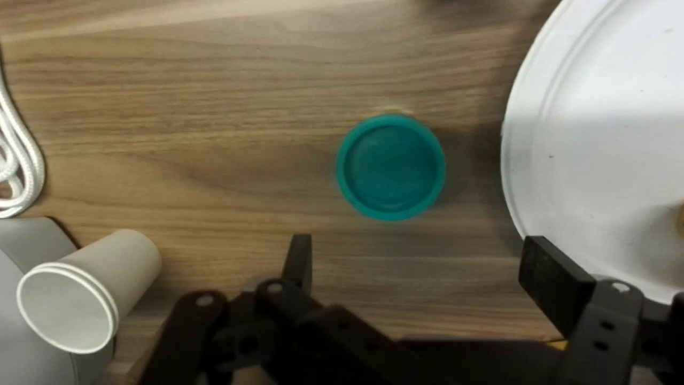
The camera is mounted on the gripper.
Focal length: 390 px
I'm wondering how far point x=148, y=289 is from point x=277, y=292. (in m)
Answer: 0.237 meters.
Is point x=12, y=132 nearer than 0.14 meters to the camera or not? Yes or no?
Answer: No.
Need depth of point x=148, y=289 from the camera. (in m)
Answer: 0.304 meters.
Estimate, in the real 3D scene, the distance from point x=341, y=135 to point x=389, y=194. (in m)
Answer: 0.062 meters.
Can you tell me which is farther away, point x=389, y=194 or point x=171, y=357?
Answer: Point x=389, y=194.
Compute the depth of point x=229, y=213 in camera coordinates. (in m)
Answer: 0.267 meters.
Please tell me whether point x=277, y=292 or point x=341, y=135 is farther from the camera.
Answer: Point x=341, y=135.
